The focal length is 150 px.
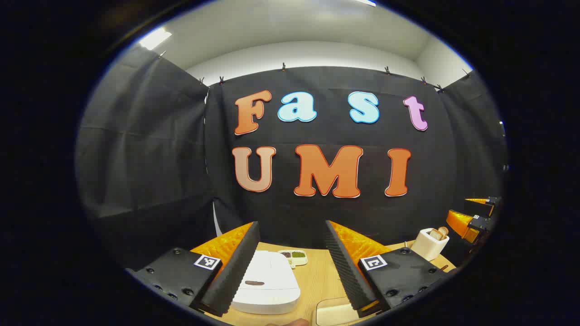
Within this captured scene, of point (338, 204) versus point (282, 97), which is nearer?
point (338, 204)

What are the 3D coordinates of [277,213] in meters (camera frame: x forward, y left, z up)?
(0.855, 0.081, -0.341)

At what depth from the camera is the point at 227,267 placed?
6.3 cm

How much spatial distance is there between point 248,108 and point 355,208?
100.6cm

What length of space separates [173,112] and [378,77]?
1398 millimetres

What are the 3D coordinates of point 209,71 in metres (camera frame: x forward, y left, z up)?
(1.058, 0.862, 1.137)

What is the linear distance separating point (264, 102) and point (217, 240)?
0.988 meters

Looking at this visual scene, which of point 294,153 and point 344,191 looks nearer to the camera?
point 344,191

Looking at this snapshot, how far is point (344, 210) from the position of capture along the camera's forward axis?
2.362 ft

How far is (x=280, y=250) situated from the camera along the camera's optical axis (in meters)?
0.736

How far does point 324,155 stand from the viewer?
29.53 inches

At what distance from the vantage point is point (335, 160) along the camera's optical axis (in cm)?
73.0

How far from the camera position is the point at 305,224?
793mm

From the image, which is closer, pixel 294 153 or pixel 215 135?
pixel 294 153

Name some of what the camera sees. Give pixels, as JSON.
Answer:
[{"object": "closed white rice cooker", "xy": [267, 283]}, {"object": "white chopstick holder", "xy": [428, 244]}, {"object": "counter", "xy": [317, 280]}]

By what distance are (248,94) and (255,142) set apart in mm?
454

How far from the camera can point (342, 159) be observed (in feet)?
2.354

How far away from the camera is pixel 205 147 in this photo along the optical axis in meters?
1.023
